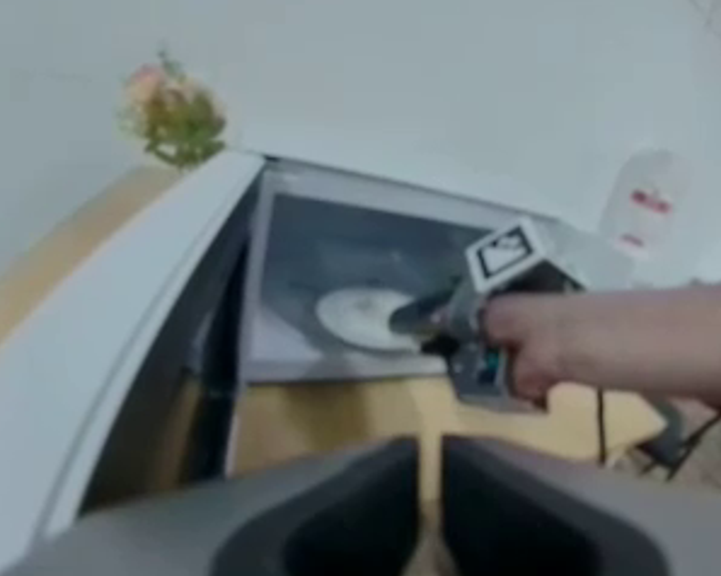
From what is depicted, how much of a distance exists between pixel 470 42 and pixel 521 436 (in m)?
1.14

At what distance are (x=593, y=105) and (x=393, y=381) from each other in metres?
1.39

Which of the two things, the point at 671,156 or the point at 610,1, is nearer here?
the point at 610,1

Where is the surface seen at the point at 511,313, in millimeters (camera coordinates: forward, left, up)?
(277, -121, -22)

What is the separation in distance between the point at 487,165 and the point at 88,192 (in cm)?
129.9

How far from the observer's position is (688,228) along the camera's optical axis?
1.60 m

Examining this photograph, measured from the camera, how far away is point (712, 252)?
1775mm

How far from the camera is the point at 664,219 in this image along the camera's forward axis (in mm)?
1248

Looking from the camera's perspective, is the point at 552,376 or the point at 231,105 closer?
the point at 552,376

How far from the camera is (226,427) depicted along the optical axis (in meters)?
0.31

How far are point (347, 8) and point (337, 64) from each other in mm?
167

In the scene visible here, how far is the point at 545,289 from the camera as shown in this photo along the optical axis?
28.1 cm

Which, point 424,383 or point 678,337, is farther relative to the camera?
point 424,383

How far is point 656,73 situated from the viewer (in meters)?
1.12

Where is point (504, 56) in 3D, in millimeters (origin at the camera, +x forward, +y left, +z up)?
(1012, -461, 775)

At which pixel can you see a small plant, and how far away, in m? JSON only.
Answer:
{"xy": [170, 110], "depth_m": 0.439}

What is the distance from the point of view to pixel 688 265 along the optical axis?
175.1 centimetres

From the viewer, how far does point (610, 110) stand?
3.831 ft
